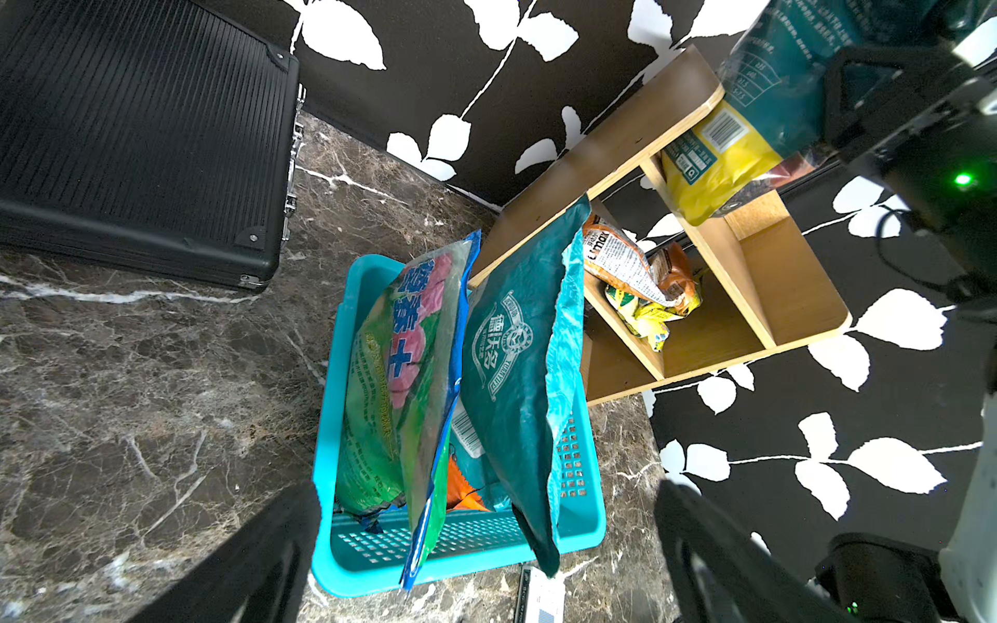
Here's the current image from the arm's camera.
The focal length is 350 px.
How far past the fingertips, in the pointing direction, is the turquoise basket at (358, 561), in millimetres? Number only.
84

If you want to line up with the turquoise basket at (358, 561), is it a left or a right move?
left

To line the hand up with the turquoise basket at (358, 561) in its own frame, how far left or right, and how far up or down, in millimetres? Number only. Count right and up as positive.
(-95, -183)

